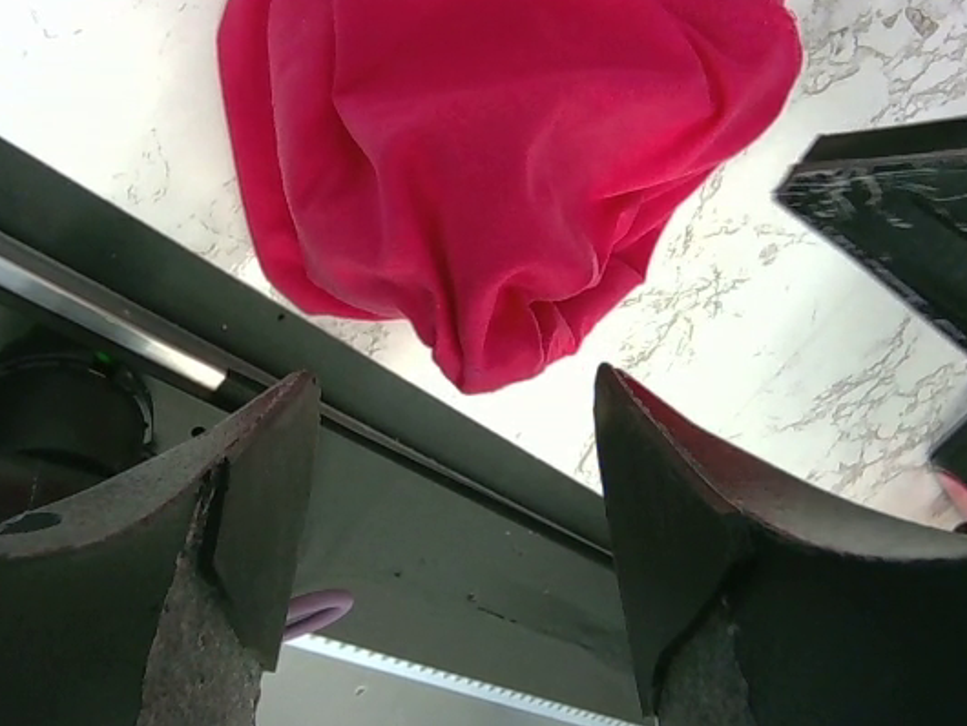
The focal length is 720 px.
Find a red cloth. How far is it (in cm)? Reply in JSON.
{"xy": [493, 57], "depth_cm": 22.7}
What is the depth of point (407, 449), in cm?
37.2
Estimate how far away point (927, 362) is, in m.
0.493
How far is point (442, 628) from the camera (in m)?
0.434
